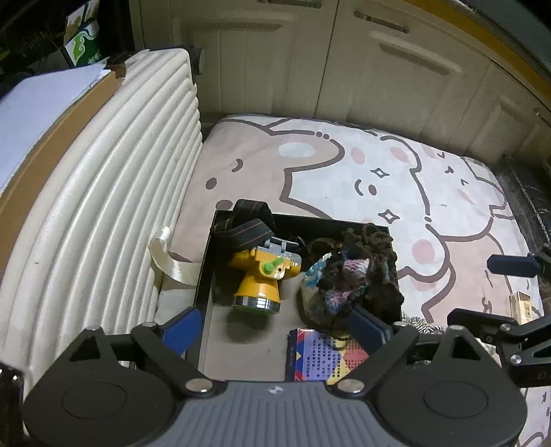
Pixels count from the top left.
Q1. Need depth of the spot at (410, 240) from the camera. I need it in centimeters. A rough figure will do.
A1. 35 cm.

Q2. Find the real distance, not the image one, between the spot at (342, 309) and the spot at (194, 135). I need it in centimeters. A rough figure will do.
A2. 35 cm.

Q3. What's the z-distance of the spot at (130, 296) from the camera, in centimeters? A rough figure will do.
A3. 23 cm.

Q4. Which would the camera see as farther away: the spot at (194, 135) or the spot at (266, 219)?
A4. The spot at (194, 135).

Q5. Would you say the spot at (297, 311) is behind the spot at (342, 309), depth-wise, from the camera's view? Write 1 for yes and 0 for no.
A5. 1

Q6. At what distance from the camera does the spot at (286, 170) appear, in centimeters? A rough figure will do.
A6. 40 cm.

